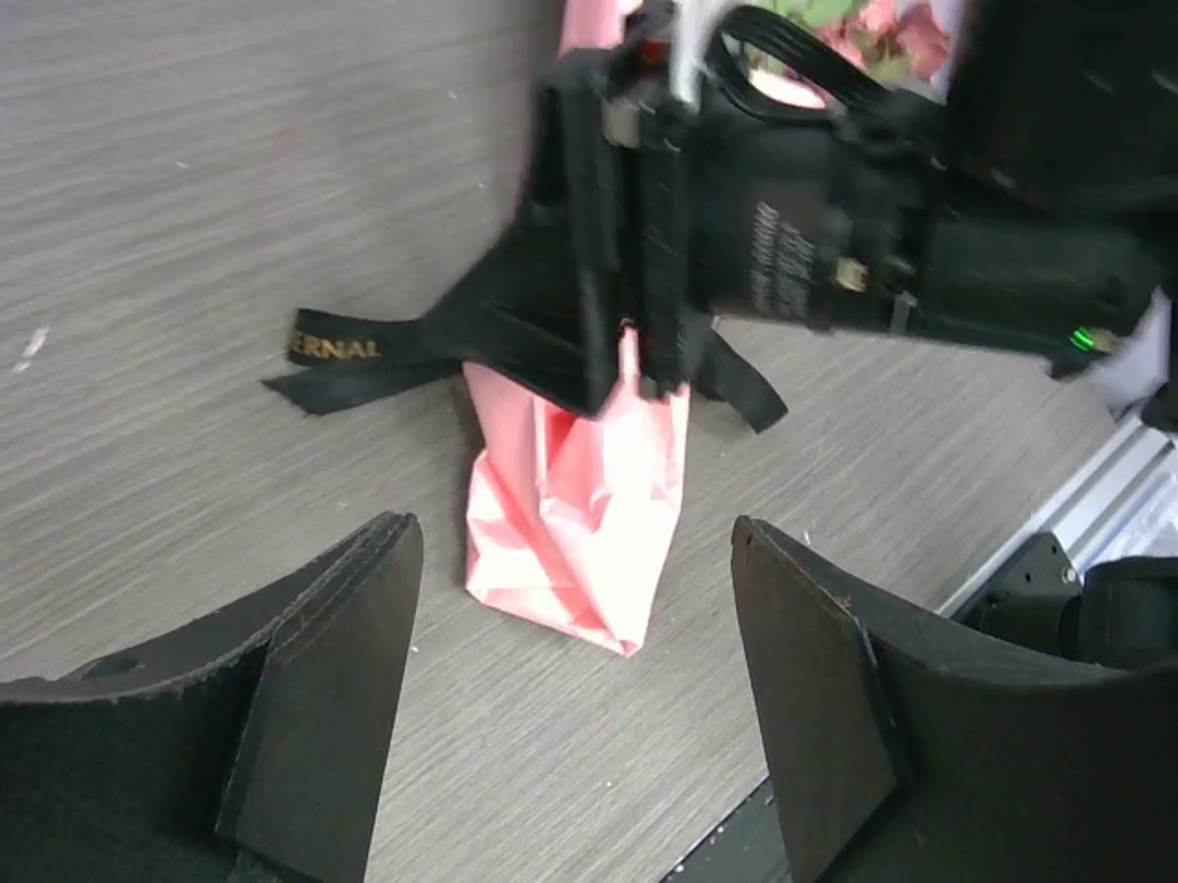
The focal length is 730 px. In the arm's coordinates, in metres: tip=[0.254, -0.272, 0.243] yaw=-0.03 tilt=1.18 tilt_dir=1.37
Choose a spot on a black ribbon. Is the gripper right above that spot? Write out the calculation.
Black ribbon: pixel (358, 363)
Where the gripper would land: (396, 598)
Offset right in the picture: about -0.027 m
Offset up in the picture: about 0.115 m
Picture right, in the arm's axes = (cos(yaw), sin(yaw)) = (cos(-0.03), sin(-0.03)) = (1.000, -0.030)
Picture up, in the arm's axes = (-sin(yaw), cos(yaw)) = (0.030, 1.000)
Move = offset right * picture right + offset up * picture up = -0.027 * (1.000, -0.030) + 0.115 * (0.030, 1.000) = (-0.024, 0.116) m
Goal = tip + move = (0.254, -0.272) + (-0.024, 0.116) = (0.230, -0.156) m
Length of the move = sqrt((-0.024)^2 + 0.116^2) = 0.118 m
Lined up (within 0.02 m)? 0.118 >= 0.02, so no
